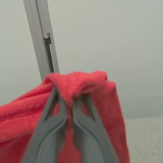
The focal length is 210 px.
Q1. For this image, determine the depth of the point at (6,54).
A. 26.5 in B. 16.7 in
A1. A

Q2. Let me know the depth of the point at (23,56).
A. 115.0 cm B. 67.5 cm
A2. B

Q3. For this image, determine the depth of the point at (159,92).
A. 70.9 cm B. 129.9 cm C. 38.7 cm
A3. A

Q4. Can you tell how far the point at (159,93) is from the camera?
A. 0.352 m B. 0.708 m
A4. B

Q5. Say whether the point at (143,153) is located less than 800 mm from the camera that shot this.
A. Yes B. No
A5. A

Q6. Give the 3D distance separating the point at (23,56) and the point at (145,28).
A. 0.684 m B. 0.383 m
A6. B

